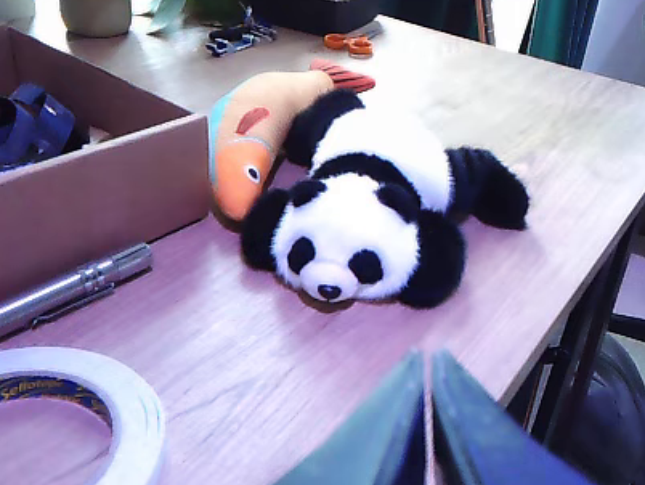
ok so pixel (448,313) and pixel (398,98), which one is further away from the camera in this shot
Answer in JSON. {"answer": "pixel (398,98)"}
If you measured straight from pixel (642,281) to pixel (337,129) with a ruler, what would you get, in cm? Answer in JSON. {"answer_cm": 134.7}
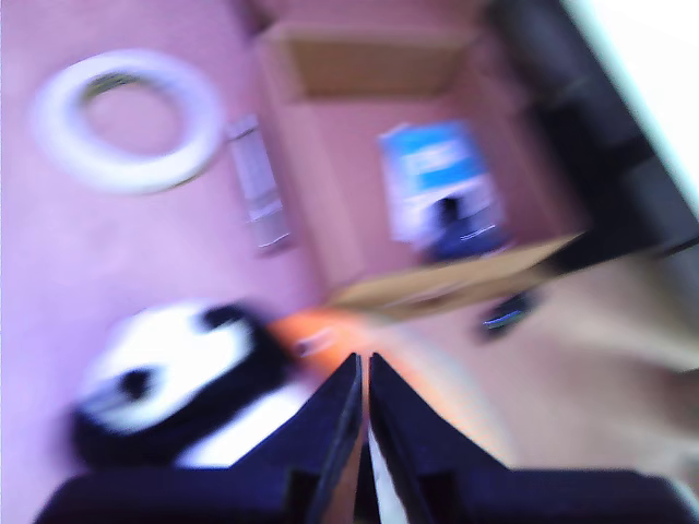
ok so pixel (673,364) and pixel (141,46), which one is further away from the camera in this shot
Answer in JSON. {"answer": "pixel (673,364)"}
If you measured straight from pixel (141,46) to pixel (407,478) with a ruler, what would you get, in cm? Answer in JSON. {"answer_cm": 43.2}
